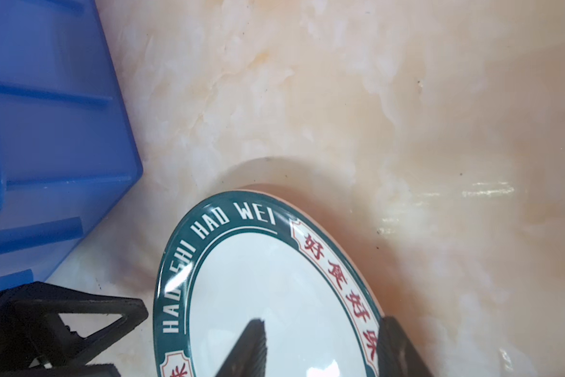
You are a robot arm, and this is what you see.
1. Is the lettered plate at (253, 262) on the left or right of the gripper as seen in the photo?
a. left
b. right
a
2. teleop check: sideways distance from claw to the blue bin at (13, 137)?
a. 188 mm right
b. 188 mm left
b
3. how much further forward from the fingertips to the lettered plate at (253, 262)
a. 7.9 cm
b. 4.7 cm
a
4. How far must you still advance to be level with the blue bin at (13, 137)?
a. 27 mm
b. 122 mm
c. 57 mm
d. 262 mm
b
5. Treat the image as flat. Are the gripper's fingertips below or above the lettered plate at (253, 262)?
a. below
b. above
a
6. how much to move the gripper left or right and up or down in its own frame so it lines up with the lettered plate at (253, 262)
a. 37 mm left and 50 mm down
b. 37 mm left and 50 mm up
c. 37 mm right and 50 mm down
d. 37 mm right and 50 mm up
a
